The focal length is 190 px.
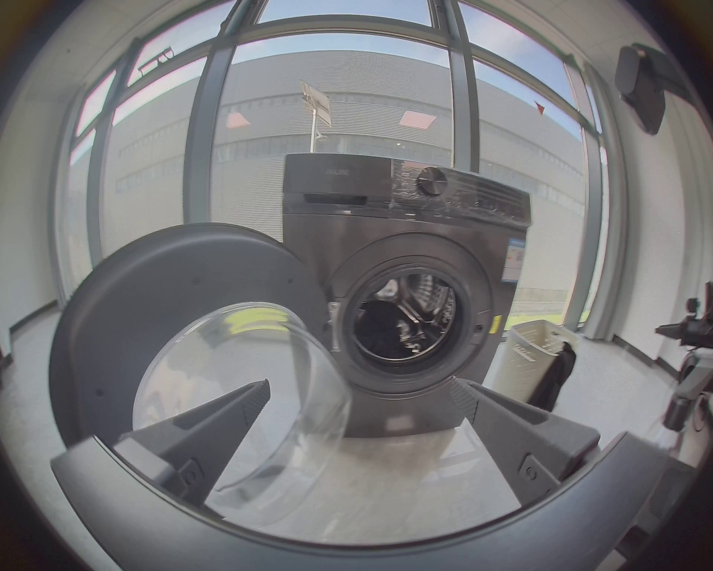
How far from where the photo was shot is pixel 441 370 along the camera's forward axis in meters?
0.498

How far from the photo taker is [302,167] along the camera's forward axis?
12.92 inches

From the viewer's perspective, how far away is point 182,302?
0.433ft

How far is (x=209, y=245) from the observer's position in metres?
0.148

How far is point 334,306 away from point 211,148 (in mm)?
1239

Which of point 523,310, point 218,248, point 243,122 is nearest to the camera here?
point 218,248

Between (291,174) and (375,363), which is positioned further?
(375,363)

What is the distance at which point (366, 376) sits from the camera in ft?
1.612

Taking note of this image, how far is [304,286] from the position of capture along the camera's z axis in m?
0.293

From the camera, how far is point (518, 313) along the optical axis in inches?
48.82

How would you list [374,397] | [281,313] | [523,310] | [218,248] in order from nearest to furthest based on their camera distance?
1. [218,248]
2. [281,313]
3. [374,397]
4. [523,310]

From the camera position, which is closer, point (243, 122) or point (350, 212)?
point (350, 212)

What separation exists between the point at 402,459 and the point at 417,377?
332 mm

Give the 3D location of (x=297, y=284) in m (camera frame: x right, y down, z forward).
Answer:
(-0.086, -0.001, 0.276)

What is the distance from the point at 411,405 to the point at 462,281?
0.402m

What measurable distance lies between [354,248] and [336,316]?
0.158m

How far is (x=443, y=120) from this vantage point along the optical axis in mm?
843

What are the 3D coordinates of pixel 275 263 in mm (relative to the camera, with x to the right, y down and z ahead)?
(-101, -28, 231)

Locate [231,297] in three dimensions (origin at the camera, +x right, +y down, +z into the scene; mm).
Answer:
(-131, 12, 181)

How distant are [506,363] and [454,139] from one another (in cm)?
118.5

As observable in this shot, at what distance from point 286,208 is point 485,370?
2.310ft

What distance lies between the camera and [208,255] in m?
0.148

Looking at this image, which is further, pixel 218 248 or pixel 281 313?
pixel 281 313
